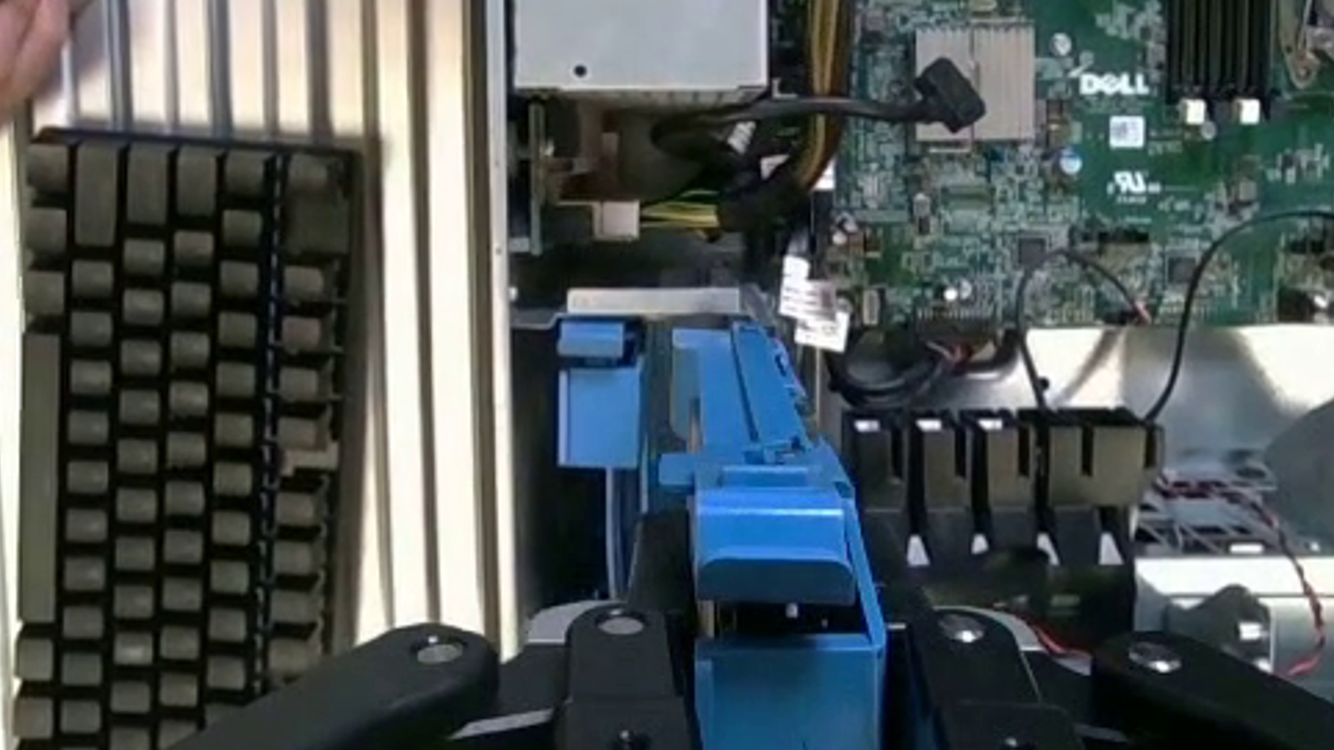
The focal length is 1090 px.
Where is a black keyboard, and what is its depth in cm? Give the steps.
Pixel: (189, 267)
Endpoints: (24, 475), (340, 482)
Apparent size = sqrt((340 - 24)^2 + (482 - 475)^2) = 316 px
True size ≈ 12.0 cm
Distance from the camera = focal length * true size / apparent size = 1090 * 12.0 / 316 = 41.4 cm
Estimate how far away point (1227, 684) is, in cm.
9.6
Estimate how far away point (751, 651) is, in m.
0.11
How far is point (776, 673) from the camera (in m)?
0.11
